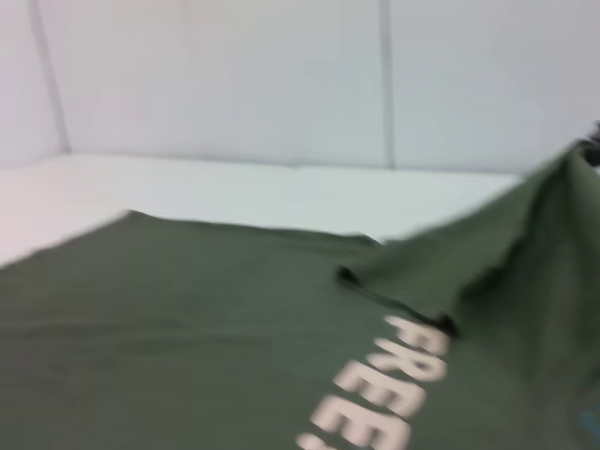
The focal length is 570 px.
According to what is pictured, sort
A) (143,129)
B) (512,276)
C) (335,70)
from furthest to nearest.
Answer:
(143,129), (335,70), (512,276)

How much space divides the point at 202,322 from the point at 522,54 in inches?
24.82

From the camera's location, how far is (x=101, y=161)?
4.010 ft

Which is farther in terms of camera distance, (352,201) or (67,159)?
(67,159)

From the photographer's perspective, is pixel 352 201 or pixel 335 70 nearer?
pixel 352 201

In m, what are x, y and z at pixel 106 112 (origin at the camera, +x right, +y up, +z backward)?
(-0.411, 0.257, -1.265)

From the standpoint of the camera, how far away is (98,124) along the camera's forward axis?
128.6 centimetres

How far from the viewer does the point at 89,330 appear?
51.8 cm

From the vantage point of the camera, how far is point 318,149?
1.055 metres

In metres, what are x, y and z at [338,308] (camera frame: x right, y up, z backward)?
(0.041, -0.072, -0.510)

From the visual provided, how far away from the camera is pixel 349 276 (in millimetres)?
566

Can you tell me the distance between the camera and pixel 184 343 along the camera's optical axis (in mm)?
480

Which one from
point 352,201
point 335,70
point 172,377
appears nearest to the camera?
point 172,377

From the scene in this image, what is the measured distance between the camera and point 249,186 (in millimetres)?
962

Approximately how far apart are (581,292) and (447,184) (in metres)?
0.407

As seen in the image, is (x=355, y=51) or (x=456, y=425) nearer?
(x=456, y=425)

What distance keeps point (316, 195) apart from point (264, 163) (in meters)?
0.273

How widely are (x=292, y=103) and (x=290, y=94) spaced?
0.017 meters

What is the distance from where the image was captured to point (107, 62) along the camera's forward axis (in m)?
1.217

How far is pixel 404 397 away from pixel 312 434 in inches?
2.74

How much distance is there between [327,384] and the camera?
412mm

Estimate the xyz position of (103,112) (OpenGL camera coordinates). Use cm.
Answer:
(-41.9, 25.6, -127.0)

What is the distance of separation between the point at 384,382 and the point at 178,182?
69.5 centimetres
